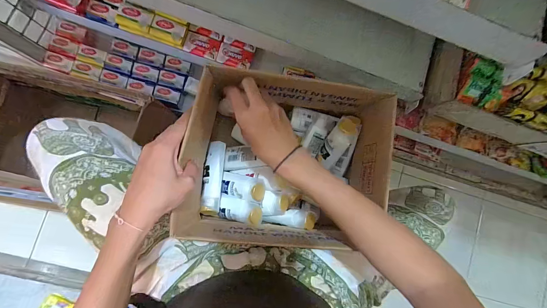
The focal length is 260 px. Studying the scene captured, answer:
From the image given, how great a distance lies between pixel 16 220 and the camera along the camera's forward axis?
1236 mm

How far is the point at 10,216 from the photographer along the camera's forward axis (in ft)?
4.017

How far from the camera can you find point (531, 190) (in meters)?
1.038

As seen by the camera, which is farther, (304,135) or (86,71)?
(86,71)

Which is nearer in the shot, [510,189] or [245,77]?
[245,77]

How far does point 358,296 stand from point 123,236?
37.4 cm

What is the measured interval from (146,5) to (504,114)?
2.698 ft

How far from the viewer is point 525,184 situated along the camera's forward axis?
3.405 ft

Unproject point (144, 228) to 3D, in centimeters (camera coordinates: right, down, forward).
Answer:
(-13.8, 8.0, 28.5)

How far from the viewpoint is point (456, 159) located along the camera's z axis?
942mm

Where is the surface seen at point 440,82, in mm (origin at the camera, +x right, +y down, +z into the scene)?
(333, -141, 514)

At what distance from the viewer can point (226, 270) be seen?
0.391 meters

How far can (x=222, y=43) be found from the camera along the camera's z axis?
65.7cm

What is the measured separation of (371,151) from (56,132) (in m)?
0.521

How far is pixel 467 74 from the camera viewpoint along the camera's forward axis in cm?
46.8

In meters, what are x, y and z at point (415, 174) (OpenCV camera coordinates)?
(0.651, 0.095, 1.185)

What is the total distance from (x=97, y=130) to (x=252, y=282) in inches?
15.53

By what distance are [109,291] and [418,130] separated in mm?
747

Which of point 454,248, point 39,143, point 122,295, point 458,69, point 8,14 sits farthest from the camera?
point 454,248

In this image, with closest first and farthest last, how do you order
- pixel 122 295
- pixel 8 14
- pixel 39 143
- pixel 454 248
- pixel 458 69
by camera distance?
pixel 122 295
pixel 39 143
pixel 458 69
pixel 8 14
pixel 454 248

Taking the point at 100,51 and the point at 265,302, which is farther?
the point at 100,51

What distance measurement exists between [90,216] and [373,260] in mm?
415

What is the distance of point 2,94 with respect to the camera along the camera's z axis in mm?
717
